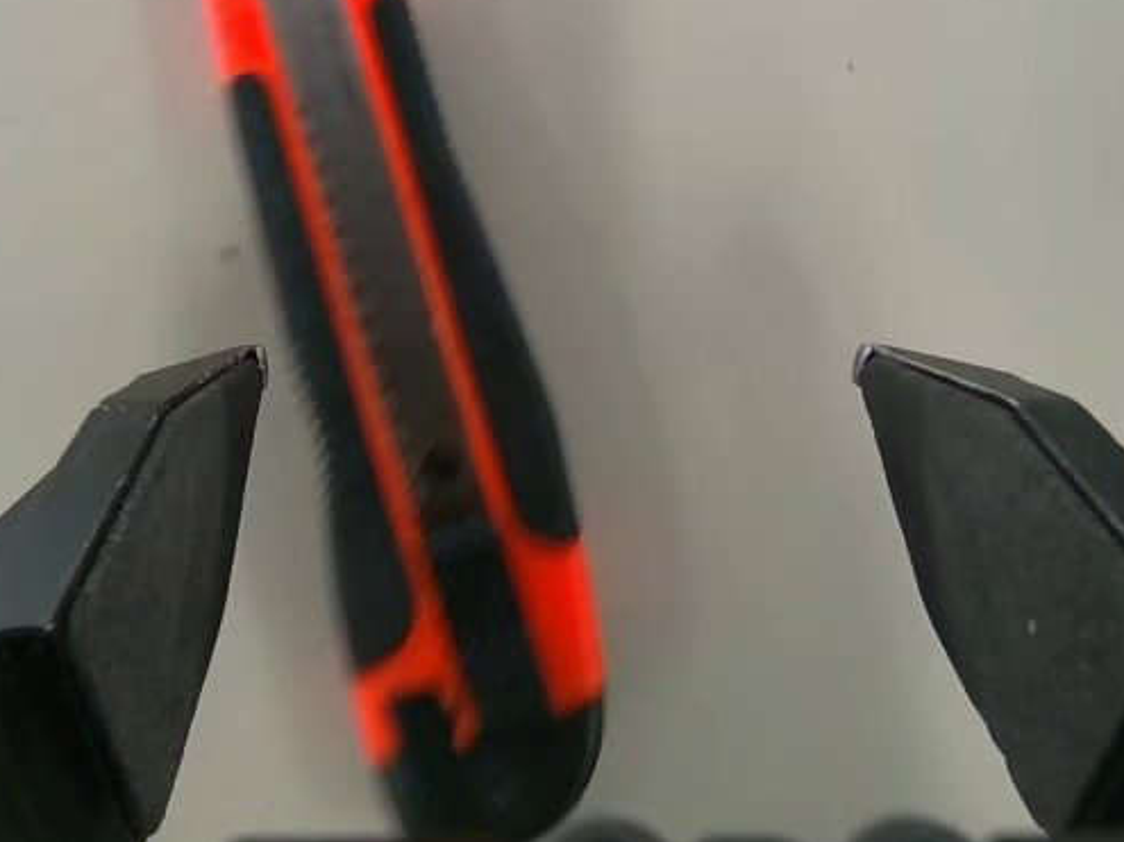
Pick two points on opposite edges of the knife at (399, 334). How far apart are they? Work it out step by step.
Real size: about 2.9 cm
Edge pixels: (295, 357), (511, 310)
Size in the image = sqrt((511 - 295)^2 + (357 - 310)^2) = 221 px
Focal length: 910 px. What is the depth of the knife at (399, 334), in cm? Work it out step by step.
Depth = focal length * real size / size in the image = 910 * 2.9 / 221 = 11.9 cm
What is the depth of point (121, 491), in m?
0.069
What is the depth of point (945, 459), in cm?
8.6
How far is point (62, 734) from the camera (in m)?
0.062
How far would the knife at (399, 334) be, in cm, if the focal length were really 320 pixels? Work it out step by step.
Depth = focal length * real size / size in the image = 320 * 2.9 / 221 = 4.2 cm
